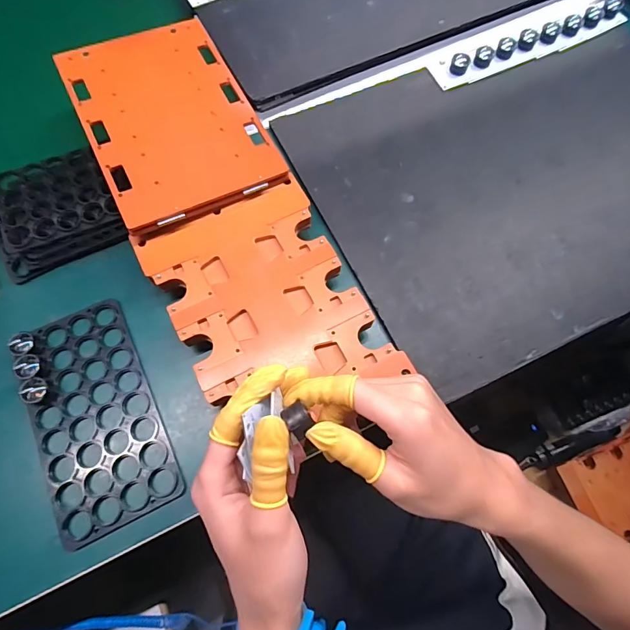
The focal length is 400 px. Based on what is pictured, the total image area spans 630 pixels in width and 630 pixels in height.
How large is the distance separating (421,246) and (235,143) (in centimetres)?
21.3

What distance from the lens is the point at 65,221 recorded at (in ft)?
1.285

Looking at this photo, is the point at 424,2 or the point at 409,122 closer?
the point at 409,122

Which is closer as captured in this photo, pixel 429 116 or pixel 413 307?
pixel 413 307

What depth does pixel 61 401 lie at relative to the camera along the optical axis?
0.348 metres

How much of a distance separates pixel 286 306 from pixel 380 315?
9.2cm

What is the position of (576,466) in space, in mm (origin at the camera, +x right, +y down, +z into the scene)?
(513, 298, 783)

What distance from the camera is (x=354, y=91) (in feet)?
1.586

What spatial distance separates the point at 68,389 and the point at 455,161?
458 mm

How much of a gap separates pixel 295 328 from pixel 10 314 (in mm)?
284

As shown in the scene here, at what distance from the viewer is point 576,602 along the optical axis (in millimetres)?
326

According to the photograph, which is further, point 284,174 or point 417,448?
point 284,174

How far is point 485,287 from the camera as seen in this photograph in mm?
395

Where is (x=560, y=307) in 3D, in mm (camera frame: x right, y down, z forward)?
(238, -7, 389)

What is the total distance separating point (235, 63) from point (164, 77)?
10.1 cm

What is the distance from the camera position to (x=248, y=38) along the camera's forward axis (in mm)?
494

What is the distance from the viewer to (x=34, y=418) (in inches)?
13.36

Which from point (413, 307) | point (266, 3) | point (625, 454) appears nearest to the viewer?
point (413, 307)

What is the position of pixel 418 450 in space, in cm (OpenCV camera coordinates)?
(5.9, 7.7, 22.7)

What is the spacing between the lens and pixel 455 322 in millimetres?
382

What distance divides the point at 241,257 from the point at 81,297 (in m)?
0.166

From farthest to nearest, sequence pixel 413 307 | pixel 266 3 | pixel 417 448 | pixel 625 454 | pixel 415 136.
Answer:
pixel 625 454
pixel 266 3
pixel 415 136
pixel 413 307
pixel 417 448

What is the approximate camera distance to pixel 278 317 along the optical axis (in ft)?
1.149
